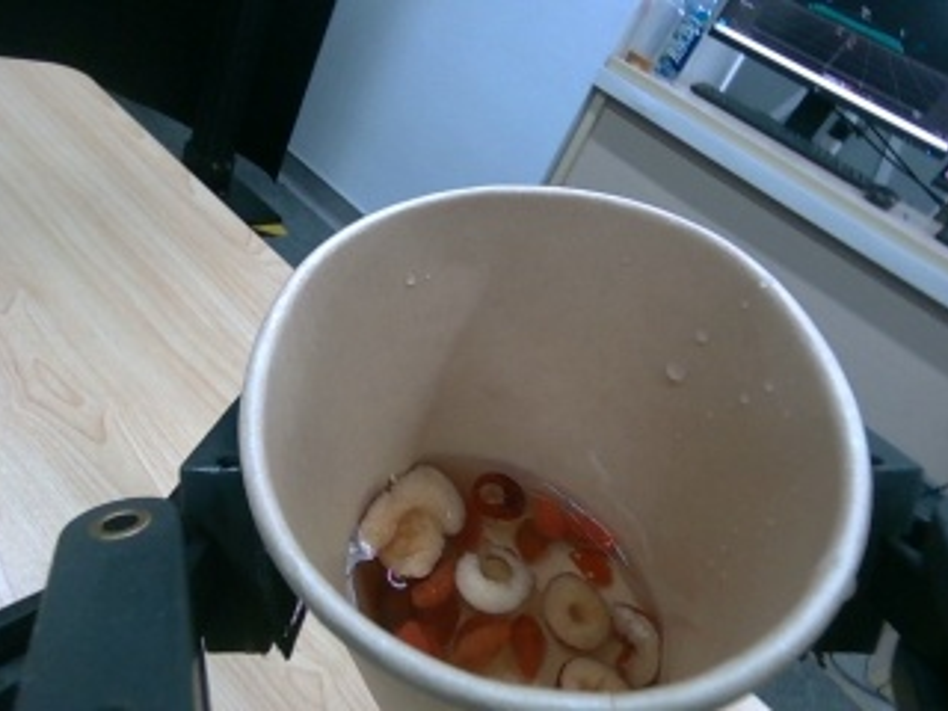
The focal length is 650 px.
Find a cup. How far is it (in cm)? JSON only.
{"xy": [537, 330], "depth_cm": 11.3}
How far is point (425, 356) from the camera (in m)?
0.111
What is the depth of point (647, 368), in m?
0.104
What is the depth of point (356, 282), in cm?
9.0
